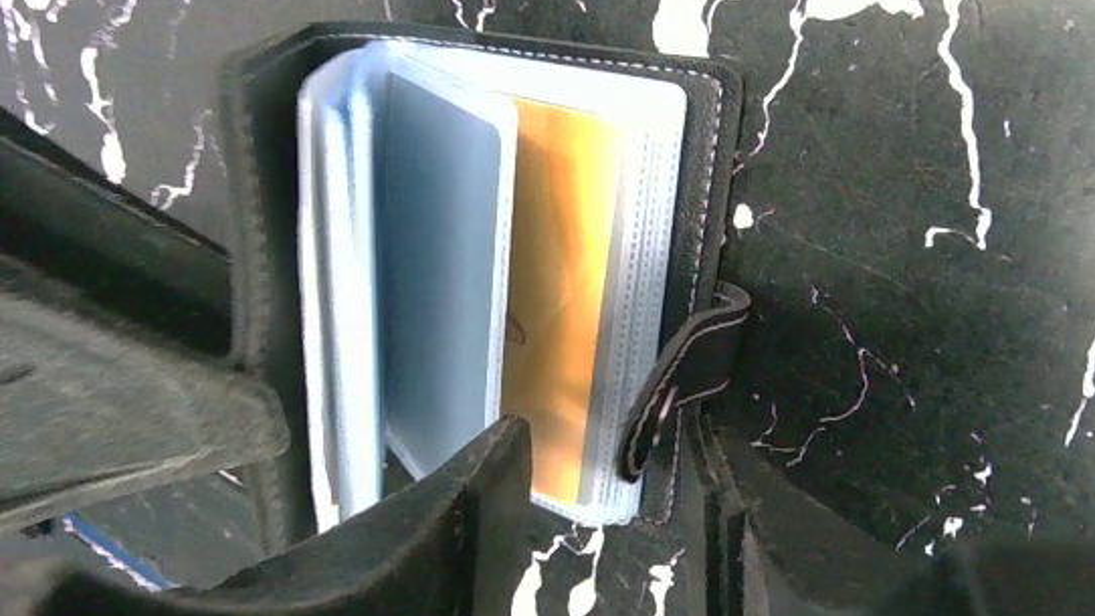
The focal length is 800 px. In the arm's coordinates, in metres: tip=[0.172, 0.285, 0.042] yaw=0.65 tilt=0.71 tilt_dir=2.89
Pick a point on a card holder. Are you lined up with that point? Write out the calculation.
Card holder: at (702, 316)
Going straight down, the gripper lands at: (647, 394)
Gap right in the picture ≈ 0.012 m
Gap up in the picture ≈ 0.019 m
Picture right, in the arm's axes = (cos(yaw), sin(yaw)) = (cos(0.65), sin(0.65)) = (0.796, 0.605)
Picture up, in the arm's axes = (-sin(yaw), cos(yaw)) = (-0.605, 0.796)
Move = gap right × picture right + gap up × picture up = 0.012 × (0.796, 0.605) + 0.019 × (-0.605, 0.796) = (-0.002, 0.022) m
New position = tip + move = (0.172, 0.285) + (-0.002, 0.022) = (0.170, 0.307) m
Distance to move = √((-0.002)² + 0.022²) = 0.022 m
Lined up (within 0.02 m)? 0.022 ≥ 0.02, so no
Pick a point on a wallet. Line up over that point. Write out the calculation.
Wallet: at (384, 144)
Going straight down, the gripper lands at: (647, 394)
Gap right in the picture ≈ -0.047 m
Gap up in the picture ≈ 0.050 m
Picture right, in the arm's axes = (cos(yaw), sin(yaw)) = (cos(0.65), sin(0.65)) = (0.796, 0.605)
Picture up, in the arm's axes = (-sin(yaw), cos(yaw)) = (-0.605, 0.796)
Move = gap right × picture right + gap up × picture up = -0.047 × (0.796, 0.605) + 0.050 × (-0.605, 0.796) = (-0.068, 0.011) m
New position = tip + move = (0.172, 0.285) + (-0.068, 0.011) = (0.104, 0.296) m
Distance to move = √((-0.068)² + 0.011²) = 0.069 m
Already lined up (within 0.02 m)? 0.069 ≥ 0.02, so no
